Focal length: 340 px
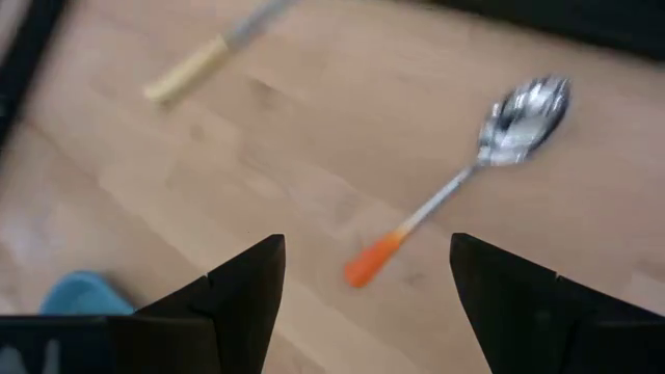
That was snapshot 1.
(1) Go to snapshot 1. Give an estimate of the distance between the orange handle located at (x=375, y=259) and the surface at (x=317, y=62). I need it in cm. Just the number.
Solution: 18.3
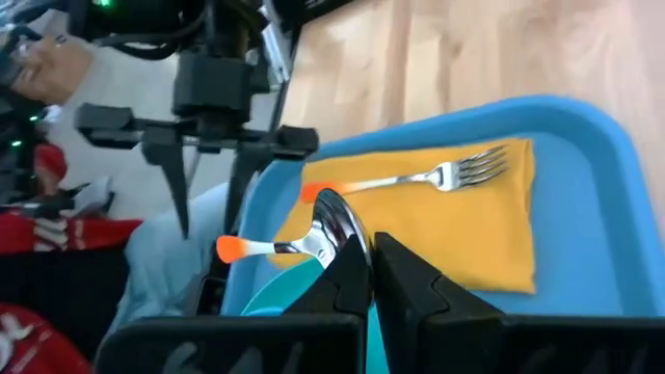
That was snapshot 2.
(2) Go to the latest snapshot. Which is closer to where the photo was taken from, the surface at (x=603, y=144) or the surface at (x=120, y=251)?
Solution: surface at (x=603, y=144)
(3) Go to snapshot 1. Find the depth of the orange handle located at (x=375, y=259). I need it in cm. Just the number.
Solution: 26.3
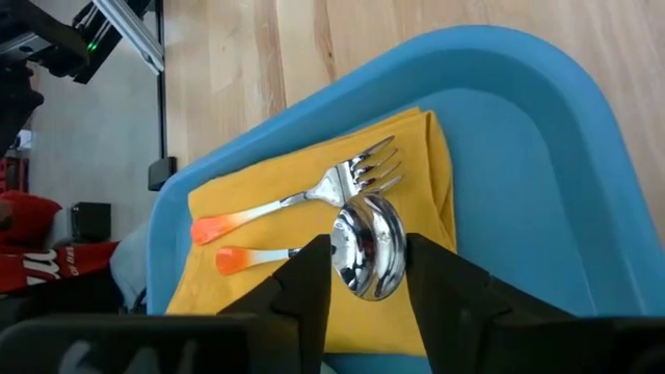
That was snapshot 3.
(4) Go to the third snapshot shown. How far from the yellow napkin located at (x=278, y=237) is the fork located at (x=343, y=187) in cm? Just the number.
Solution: 6.1
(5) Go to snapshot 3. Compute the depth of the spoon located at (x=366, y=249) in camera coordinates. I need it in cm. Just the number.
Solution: 10.8
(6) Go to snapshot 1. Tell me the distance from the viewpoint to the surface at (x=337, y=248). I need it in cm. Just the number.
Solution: 27.7
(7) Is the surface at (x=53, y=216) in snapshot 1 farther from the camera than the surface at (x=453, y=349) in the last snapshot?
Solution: Yes
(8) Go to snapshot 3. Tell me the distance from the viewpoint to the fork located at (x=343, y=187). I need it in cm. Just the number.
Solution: 18.6
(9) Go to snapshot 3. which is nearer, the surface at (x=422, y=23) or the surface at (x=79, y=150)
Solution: surface at (x=422, y=23)
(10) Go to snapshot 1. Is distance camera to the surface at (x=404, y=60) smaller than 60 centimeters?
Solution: Yes
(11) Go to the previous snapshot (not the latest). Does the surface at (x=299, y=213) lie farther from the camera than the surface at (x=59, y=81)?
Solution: No
